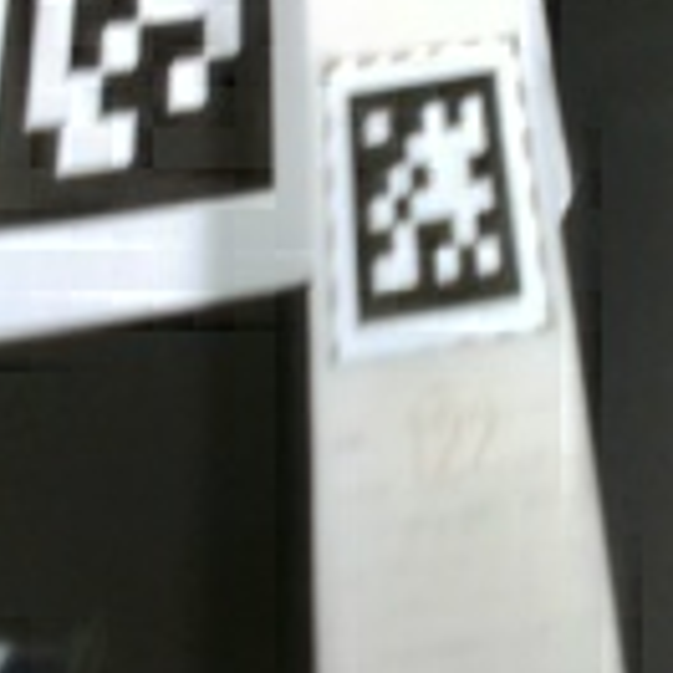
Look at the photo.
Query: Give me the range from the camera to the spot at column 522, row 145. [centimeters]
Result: ~9.9 centimeters
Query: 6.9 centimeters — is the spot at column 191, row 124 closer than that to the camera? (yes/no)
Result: no
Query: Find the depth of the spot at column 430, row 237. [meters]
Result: ~0.096 meters
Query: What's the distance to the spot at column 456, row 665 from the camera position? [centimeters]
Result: ~8.0 centimeters
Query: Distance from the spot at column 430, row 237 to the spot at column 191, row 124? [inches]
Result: ~2.4 inches
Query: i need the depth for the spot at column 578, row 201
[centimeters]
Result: ~13.2 centimeters
